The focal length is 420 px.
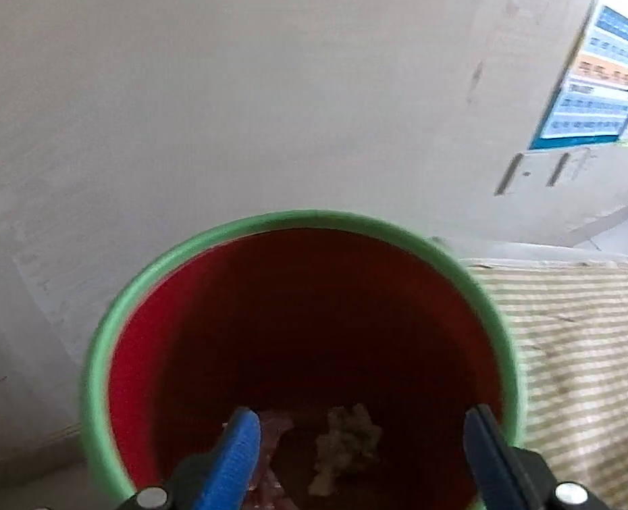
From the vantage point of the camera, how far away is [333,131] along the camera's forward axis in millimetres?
413

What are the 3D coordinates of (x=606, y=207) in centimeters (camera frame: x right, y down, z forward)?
(89.9, -18.0, 106.2)

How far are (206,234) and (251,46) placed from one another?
0.159 m

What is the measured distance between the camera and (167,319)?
0.892ft

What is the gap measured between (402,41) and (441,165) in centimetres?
21.5

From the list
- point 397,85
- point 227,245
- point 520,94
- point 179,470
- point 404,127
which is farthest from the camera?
point 520,94

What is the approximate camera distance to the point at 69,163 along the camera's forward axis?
0.294 meters

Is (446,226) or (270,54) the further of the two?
(446,226)

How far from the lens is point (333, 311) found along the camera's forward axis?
0.340m

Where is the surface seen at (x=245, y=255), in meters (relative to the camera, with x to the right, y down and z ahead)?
(-0.050, -0.001, 0.299)

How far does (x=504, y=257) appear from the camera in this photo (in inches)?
12.94

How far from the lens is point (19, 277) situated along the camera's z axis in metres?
0.330

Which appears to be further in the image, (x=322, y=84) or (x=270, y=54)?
(x=322, y=84)

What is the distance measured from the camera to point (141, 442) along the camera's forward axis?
0.769 ft

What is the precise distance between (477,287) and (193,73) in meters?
0.265

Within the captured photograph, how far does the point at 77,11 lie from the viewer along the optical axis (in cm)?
21.6

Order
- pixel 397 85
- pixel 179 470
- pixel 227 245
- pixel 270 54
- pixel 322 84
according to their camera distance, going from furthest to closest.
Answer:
pixel 397 85
pixel 322 84
pixel 270 54
pixel 227 245
pixel 179 470

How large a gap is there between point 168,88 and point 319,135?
0.534 feet

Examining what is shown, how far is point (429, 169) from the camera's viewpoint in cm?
52.9

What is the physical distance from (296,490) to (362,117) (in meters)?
0.366

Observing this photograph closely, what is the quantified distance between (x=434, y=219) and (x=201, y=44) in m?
0.454

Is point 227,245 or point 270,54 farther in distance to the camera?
point 270,54

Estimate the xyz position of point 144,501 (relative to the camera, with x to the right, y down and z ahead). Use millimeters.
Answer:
(-36, 48, 68)
